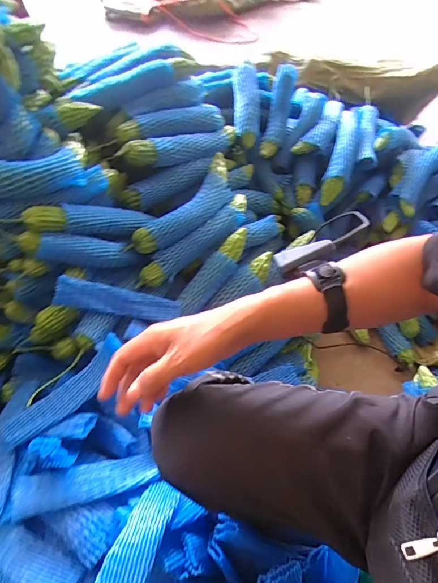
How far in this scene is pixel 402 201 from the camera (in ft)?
2.940

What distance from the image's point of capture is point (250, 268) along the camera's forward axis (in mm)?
803

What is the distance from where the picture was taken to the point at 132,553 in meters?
0.454

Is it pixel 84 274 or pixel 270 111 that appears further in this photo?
pixel 270 111

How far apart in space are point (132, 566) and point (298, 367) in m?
0.515

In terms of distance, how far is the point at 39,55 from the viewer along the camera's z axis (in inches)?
26.40

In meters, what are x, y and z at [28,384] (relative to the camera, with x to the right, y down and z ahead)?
(-0.363, 0.178, 0.681)

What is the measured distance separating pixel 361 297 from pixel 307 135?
61.2 centimetres

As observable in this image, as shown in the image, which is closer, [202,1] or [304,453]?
[304,453]

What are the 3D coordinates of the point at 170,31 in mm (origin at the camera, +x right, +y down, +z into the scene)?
(-209, -1111, 1527)

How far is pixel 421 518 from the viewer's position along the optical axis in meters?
0.327

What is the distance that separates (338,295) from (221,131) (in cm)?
60.5

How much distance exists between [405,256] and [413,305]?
5.8 cm

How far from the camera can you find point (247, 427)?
403 mm

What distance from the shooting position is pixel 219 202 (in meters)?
0.802

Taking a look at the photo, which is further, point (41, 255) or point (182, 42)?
point (182, 42)

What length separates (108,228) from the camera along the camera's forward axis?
703mm

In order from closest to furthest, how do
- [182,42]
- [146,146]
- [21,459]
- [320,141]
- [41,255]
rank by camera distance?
[21,459]
[41,255]
[146,146]
[320,141]
[182,42]

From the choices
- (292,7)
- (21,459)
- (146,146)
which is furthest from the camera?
(292,7)

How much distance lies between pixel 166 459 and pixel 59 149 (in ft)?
1.919

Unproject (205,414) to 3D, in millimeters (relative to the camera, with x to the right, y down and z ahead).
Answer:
(-15, 140, 406)

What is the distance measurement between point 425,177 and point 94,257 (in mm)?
821

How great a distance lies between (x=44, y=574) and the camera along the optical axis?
0.477m
